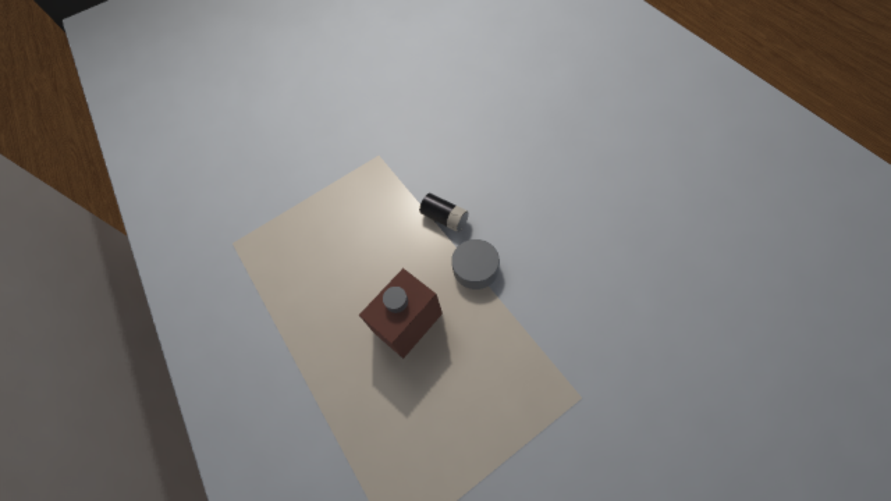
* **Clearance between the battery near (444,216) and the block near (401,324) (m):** 0.079m
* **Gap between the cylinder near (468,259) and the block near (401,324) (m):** 0.036m
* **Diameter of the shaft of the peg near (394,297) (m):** 0.021m
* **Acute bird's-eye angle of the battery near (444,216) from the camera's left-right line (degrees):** 32°
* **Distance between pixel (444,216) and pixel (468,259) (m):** 0.058m
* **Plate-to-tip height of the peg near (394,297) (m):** 0.011m
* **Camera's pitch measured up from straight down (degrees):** 28°
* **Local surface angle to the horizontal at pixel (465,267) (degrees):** 1°
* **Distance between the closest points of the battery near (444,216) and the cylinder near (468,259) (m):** 0.020m
